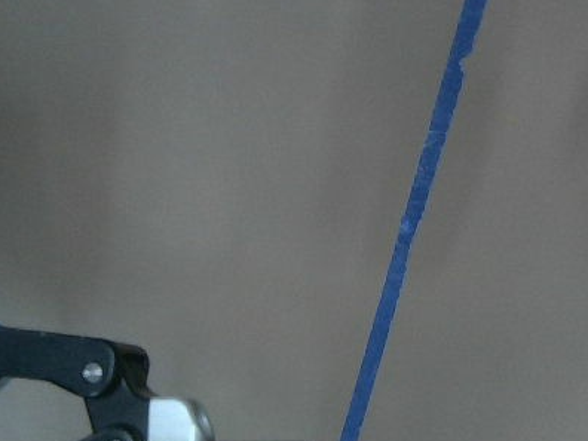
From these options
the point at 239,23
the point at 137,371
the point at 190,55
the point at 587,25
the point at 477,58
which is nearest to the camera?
the point at 137,371

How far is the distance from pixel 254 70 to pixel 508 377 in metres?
0.20

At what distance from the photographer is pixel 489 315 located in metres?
0.32

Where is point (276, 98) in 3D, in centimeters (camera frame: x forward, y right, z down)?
(35.9, -0.9, -6.4)

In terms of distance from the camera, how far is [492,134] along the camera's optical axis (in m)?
0.30

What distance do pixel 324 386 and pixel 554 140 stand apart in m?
0.18

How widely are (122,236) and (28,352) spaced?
0.859 feet

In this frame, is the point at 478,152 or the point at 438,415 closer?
the point at 478,152

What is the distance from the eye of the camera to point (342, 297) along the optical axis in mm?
360

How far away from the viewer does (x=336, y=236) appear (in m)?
0.35

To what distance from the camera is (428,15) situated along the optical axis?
30.3 centimetres

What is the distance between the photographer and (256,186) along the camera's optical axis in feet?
1.24

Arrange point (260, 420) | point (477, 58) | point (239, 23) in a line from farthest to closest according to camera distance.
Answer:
1. point (260, 420)
2. point (239, 23)
3. point (477, 58)

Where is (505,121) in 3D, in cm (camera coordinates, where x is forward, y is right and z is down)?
(29.3, 9.2, -4.3)

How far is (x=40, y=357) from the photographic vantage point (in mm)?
192

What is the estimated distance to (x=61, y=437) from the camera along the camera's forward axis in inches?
21.17

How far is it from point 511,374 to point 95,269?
0.940 ft

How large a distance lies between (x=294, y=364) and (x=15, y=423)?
0.31m

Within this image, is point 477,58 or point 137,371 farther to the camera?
point 477,58

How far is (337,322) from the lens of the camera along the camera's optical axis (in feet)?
1.20

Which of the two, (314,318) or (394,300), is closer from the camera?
(394,300)

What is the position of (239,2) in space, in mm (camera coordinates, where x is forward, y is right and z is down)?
(361, -28, -114)

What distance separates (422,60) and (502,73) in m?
0.04
